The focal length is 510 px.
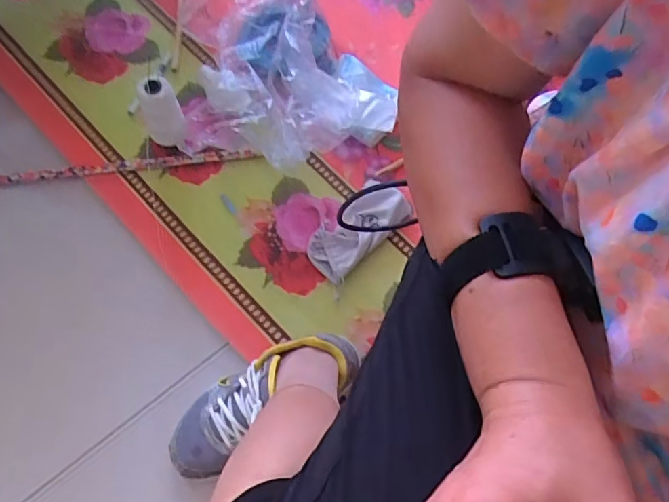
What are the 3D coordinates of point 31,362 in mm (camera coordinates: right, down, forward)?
(-374, 138, 630)

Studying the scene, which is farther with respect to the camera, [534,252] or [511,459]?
[534,252]

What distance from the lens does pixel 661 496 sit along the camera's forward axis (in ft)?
0.97

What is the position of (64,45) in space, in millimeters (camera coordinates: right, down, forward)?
(-429, -326, 804)

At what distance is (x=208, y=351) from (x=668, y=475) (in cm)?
51.4

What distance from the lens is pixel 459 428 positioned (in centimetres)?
25.8

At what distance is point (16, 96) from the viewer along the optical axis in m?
0.78

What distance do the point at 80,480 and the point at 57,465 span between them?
0.03 metres

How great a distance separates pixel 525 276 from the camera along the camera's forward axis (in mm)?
257

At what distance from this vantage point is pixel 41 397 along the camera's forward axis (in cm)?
62.5

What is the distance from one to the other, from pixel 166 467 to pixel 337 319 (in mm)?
281

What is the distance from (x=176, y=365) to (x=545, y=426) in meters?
0.53

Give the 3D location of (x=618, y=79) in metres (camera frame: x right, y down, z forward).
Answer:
(0.122, -0.074, 0.223)

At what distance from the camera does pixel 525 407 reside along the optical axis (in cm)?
22.5

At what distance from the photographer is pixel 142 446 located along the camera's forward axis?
62.8cm

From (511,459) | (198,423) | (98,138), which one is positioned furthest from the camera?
(98,138)

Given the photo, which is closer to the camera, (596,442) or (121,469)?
(596,442)

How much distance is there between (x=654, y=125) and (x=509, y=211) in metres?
0.09

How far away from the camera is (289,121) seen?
0.67m

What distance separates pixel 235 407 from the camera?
0.59 m

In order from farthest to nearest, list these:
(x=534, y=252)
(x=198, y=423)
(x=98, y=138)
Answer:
(x=98, y=138) > (x=198, y=423) > (x=534, y=252)

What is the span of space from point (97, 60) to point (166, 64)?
105mm

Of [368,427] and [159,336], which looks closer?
[368,427]
